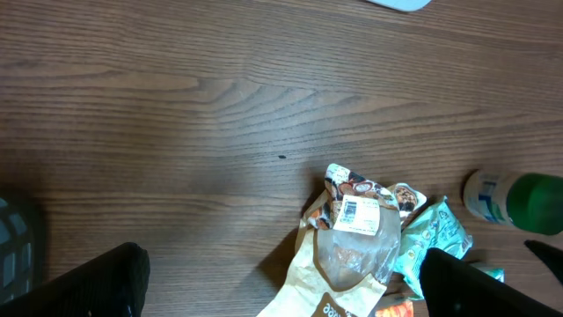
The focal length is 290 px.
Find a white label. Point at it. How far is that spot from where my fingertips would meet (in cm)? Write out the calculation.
Where the fingertips would meet: at (279, 260), depth ≈ 9.5 cm
White label: at (358, 215), depth ≈ 29.2 cm
Forward = object depth − fingertip depth = 29.2 − 9.5 = 19.7 cm
Right of the fingertips ≈ 7.9 cm
Down from the fingertips ≈ 2.3 cm
Distance = √(forward² + right² + down²) = √(19.7² + 7.9² + 2.3²) = 21.3 cm
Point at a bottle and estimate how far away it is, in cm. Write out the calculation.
Pixel: (513, 198)
Opposite edges: (512, 226), (515, 173)
Apparent span = √((515 − 512)² + (226 − 173)²) = 53 px
Physical span ≈ 6.0 cm
Depth = focal length × physical span ÷ apparent span = 290 × 6.0 ÷ 53 = 32.8 cm
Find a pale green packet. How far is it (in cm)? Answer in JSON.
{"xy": [435, 230], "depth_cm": 34.9}
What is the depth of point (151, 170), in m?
0.30
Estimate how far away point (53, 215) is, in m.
0.28
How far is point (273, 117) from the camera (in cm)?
32.0
